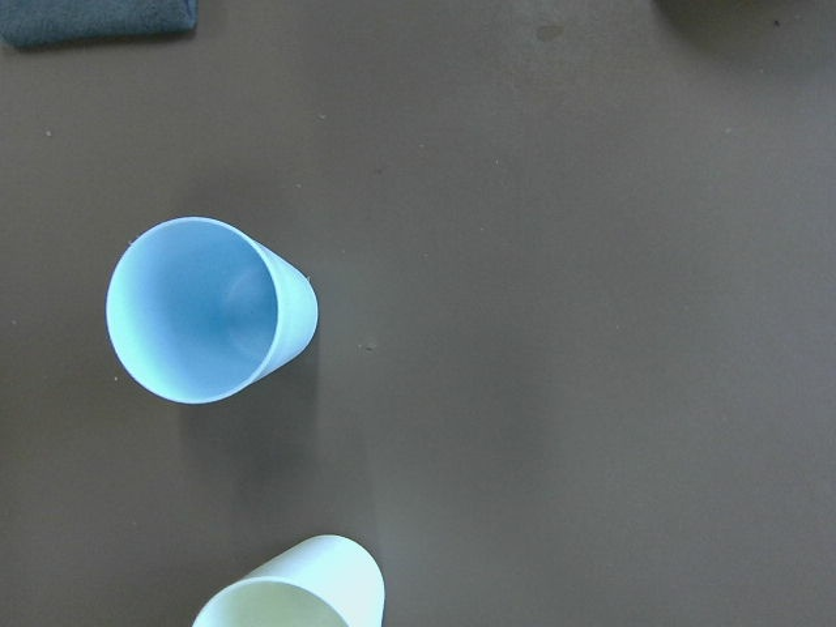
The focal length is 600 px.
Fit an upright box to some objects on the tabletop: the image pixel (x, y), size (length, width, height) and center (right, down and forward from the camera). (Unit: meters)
1. light blue cup: [199, 311]; [0.077, 0.075, 0.082]; [-0.087, -0.001, 0.290] m

